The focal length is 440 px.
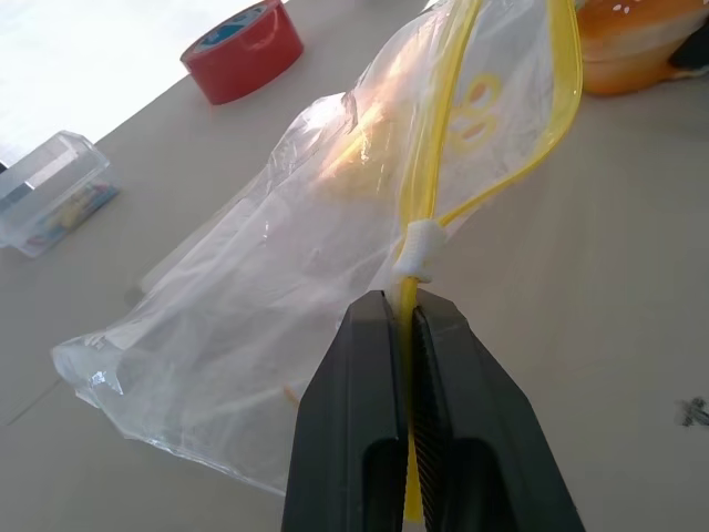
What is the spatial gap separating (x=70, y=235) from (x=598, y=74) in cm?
45.7

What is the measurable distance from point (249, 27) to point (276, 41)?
0.030 metres

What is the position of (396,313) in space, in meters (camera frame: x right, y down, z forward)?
(0.008, 0.009, 0.085)

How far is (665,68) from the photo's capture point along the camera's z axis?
19.2 cm

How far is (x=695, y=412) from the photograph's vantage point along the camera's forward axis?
0.114m

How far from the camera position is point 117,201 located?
43.6cm

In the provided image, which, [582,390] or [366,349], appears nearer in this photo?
[366,349]

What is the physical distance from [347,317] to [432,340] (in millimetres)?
17

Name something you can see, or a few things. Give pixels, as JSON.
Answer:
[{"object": "clear plastic bag", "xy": [310, 287]}]

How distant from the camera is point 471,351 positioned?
0.231 feet

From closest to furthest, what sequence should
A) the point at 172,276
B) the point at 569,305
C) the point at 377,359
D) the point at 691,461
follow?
the point at 377,359 → the point at 691,461 → the point at 569,305 → the point at 172,276

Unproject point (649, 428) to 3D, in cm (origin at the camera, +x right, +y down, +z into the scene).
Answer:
(7.9, 4.3, 11.6)

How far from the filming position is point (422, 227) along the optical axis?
90mm

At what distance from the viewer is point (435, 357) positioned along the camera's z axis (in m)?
0.070

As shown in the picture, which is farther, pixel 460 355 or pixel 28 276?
pixel 28 276

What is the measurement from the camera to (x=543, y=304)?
0.154 meters

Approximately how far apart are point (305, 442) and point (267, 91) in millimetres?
471

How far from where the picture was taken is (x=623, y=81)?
199mm
